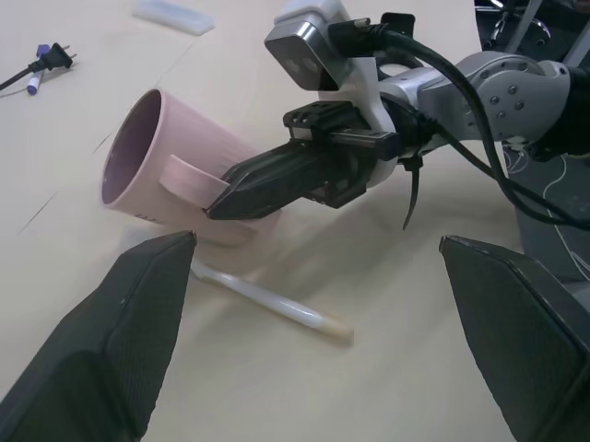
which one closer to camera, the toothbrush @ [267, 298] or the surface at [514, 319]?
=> It looks like the surface at [514, 319] is nearer.
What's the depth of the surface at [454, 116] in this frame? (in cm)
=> Around 24.8cm.
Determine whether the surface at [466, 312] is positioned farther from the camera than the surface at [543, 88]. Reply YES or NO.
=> NO
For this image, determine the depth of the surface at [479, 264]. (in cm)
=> Around 8.3cm.
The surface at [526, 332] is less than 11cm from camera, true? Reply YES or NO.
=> YES
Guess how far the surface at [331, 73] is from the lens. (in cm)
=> It's about 19.3cm away.
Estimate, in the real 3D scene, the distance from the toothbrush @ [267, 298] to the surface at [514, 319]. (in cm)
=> My estimate is 20.4cm.
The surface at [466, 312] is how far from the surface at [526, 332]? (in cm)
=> I'd say 2.3cm.
